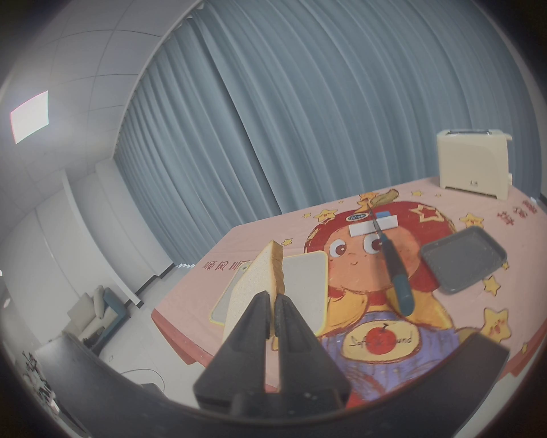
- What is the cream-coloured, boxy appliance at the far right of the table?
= It is a toaster.
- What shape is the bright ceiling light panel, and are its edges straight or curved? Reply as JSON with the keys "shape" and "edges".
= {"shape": "four-sided", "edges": "straight"}
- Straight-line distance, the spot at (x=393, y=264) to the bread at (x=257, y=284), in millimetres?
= 178
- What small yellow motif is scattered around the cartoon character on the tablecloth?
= Small yellow stars are scattered around the character.
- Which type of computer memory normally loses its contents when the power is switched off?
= RAM
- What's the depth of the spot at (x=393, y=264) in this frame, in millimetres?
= 157
